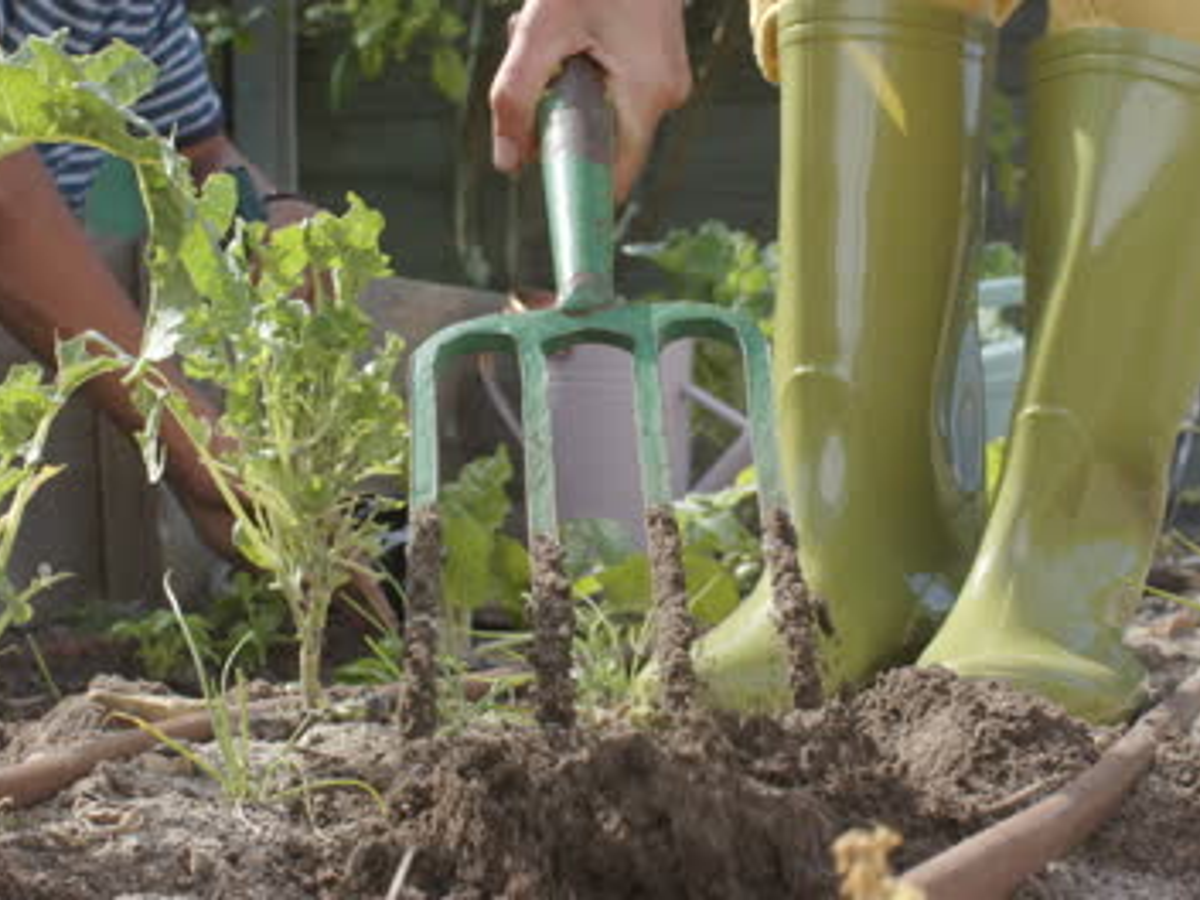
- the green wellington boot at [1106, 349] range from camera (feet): 5.5
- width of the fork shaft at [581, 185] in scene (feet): 0.1
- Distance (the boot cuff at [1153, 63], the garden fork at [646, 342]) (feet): 1.1
